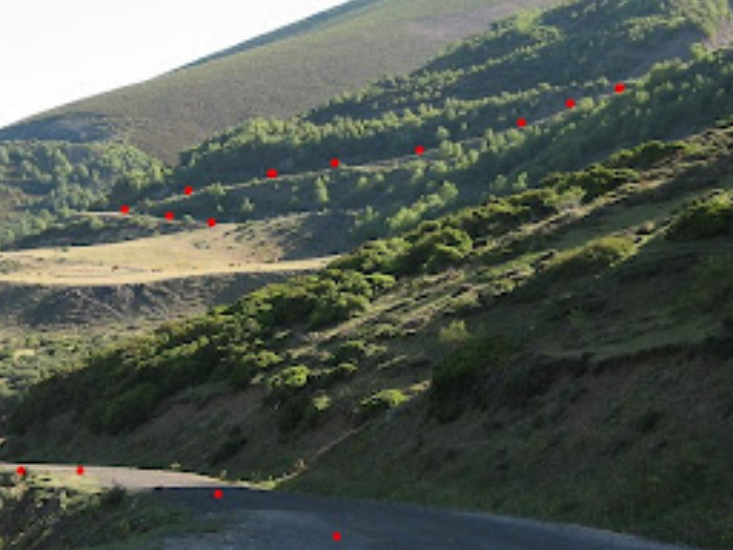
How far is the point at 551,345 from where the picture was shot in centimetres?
3158

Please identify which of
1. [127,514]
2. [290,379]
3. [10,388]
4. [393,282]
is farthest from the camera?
[10,388]

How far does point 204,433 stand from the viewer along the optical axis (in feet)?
137

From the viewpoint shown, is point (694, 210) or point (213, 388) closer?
point (694, 210)

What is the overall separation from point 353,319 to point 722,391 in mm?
25494

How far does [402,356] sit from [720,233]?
10127mm

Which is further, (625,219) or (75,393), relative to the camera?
(75,393)

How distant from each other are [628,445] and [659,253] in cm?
1362

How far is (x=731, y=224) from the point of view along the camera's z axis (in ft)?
119

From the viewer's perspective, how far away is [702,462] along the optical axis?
68.6 ft

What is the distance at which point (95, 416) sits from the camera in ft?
162

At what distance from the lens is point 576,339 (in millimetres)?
31401

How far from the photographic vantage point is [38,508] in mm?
29097

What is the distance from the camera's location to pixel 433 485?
89.8 ft

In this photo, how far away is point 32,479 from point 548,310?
1575 centimetres

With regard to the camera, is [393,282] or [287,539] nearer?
[287,539]

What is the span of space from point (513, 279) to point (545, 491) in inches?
710

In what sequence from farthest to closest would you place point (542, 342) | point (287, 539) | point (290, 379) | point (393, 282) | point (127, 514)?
point (393, 282), point (290, 379), point (542, 342), point (127, 514), point (287, 539)

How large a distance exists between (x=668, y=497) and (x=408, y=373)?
1591 cm

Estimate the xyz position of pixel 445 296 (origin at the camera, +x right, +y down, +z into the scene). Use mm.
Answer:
(2843, 829, 44523)

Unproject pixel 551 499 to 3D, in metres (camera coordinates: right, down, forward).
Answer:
(3.52, 4.34, 23.24)

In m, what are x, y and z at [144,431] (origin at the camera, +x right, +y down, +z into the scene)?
(-8.68, 6.11, 45.81)

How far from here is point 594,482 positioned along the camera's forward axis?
897 inches
